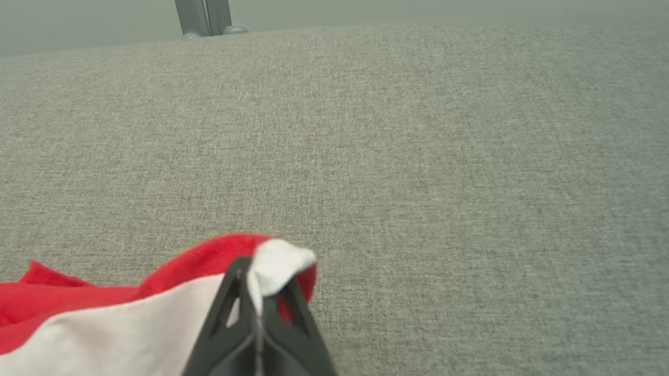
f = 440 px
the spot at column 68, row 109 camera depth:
0.23 m
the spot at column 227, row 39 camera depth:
0.31 m
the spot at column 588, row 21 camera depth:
0.32 m
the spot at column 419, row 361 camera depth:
0.14 m
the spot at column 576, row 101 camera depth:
0.25 m
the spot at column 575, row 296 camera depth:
0.16 m
